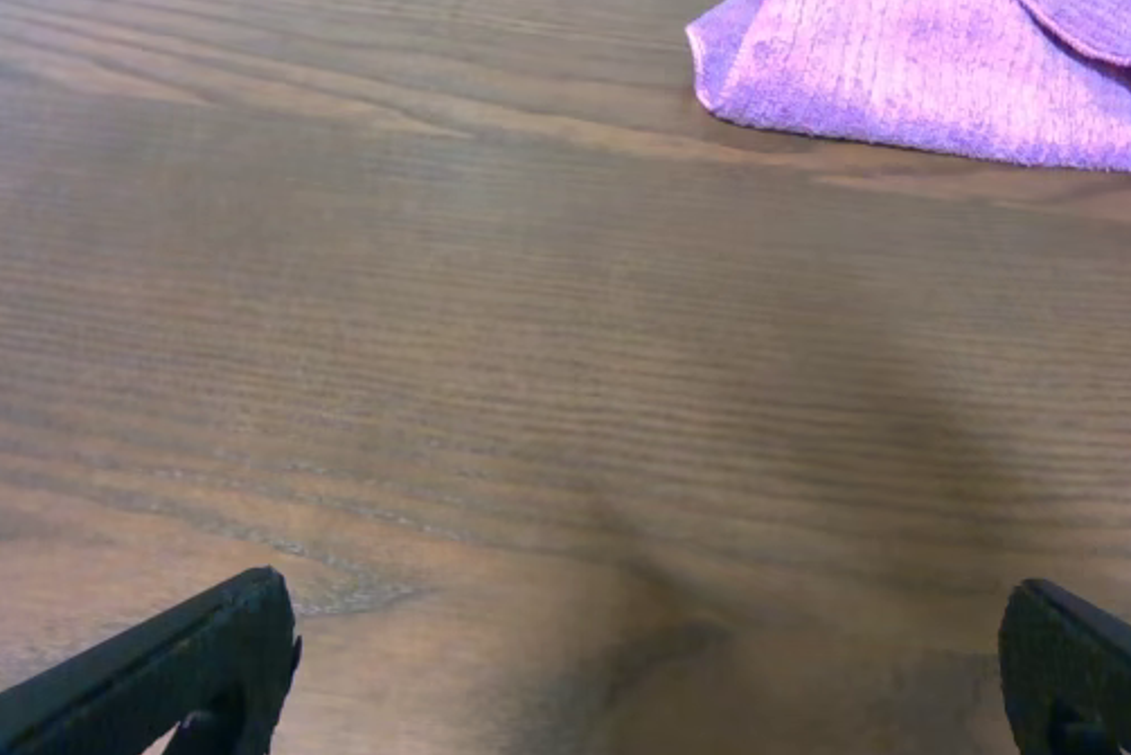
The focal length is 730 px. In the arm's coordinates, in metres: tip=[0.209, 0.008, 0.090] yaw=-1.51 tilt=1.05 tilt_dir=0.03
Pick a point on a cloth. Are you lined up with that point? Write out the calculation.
Cloth: at (1023, 64)
Where the gripper would land if lowered straight down: (618, 751)
Error right in the image ≈ 0.156 m
Error up in the image ≈ 0.242 m
Image right, in the arm's axes = (cos(yaw), sin(yaw)) = (cos(-1.51), sin(-1.51)) = (0.061, -0.998)
Image up, in the arm's axes = (-sin(yaw), cos(yaw)) = (0.998, 0.061)
Move = error right × image right + error up × image up = 0.156 × (0.061, -0.998) + 0.242 × (0.998, 0.061) = (0.251, -0.141) m
New position = tip + move = (0.209, 0.008) + (0.251, -0.141) = (0.460, -0.133) m
Distance to move = √(0.251² + (-0.141)²) = 0.288 m
Lined up (within 0.02 m)? 0.288 ≥ 0.02, so no
